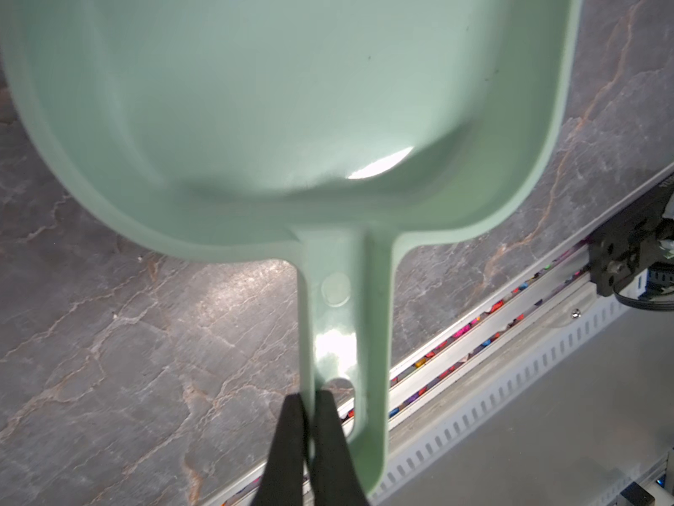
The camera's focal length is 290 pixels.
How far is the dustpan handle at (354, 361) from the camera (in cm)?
9.1
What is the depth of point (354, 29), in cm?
9.2
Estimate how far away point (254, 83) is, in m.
0.090
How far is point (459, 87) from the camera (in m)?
0.102
